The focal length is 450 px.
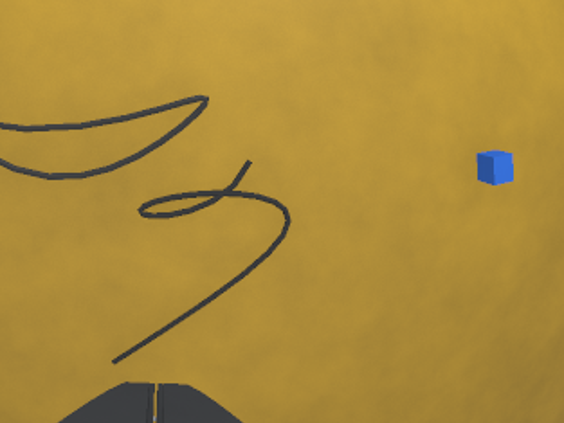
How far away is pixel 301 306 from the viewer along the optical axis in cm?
25.5

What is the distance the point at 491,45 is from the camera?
0.820ft

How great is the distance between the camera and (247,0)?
20.9 cm

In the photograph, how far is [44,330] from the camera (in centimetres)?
21.9

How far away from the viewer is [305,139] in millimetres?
233

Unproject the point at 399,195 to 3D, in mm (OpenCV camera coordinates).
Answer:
(67, -10, 254)

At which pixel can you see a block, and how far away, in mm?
[494, 168], 249 mm

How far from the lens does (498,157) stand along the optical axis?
0.814ft

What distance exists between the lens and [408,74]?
240mm

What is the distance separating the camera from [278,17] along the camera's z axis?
21.5cm
